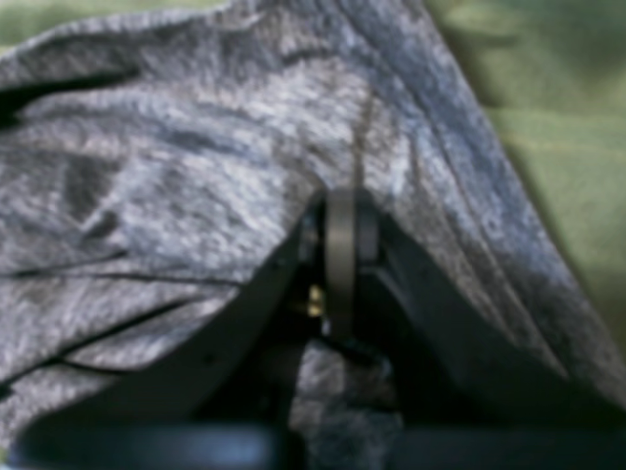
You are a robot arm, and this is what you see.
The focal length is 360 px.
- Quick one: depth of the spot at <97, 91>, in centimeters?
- 13.2 centimeters
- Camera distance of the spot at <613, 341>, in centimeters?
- 10.5 centimeters
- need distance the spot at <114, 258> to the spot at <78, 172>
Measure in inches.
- 1.2 inches
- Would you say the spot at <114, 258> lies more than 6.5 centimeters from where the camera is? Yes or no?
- yes
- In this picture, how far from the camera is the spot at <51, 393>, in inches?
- 4.9 inches
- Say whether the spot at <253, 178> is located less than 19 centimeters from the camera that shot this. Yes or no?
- yes
